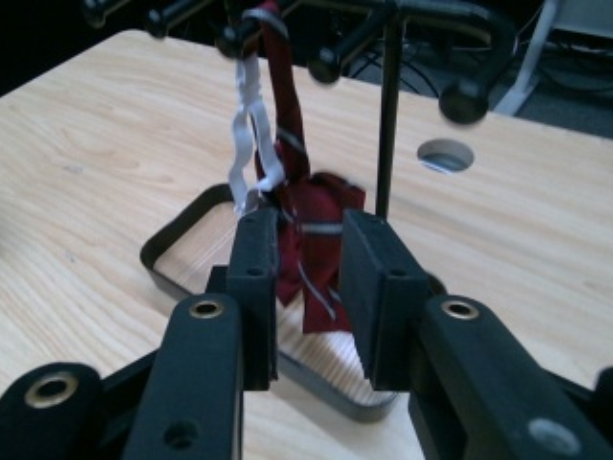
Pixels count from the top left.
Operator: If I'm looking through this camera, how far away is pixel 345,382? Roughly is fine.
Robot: 25 cm
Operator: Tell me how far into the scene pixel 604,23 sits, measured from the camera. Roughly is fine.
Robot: 130 cm
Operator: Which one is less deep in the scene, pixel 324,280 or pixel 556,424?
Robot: Pixel 556,424
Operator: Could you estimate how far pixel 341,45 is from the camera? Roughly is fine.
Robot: 14 cm
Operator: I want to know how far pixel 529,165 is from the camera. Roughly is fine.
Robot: 38 cm
